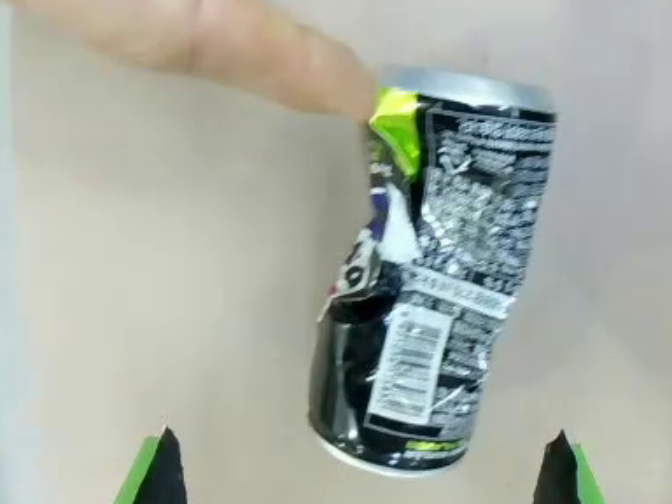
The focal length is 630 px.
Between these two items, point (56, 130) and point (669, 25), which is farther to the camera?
point (56, 130)

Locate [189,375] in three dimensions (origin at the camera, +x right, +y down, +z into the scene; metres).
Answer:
(-0.054, 0.045, 0.226)

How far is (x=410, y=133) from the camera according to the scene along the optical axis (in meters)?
0.151

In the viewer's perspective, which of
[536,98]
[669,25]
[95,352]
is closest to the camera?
[536,98]

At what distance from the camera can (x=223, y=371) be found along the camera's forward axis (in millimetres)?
224

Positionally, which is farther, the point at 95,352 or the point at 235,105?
the point at 95,352

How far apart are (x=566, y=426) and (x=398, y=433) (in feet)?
0.278

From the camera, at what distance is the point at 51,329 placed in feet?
0.749

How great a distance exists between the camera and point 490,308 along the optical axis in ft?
0.529

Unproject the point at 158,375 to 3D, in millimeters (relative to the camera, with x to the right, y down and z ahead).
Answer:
(-66, 46, 228)

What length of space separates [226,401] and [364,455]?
7.7cm

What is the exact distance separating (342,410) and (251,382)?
6.4cm

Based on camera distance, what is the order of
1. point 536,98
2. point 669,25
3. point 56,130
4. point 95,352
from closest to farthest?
point 536,98 → point 669,25 → point 56,130 → point 95,352

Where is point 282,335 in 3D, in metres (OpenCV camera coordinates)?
(-0.018, 0.029, 0.218)

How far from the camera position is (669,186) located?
0.189 metres

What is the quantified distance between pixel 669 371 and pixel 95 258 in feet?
0.693

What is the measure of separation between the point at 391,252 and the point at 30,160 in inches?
5.40

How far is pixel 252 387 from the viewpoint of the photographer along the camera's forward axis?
8.85 inches

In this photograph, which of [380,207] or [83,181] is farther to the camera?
[83,181]

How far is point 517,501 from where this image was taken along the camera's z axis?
0.740 ft

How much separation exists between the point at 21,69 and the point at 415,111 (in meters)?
0.145

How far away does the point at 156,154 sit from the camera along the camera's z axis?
0.205 m

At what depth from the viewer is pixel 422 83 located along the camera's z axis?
0.146 meters
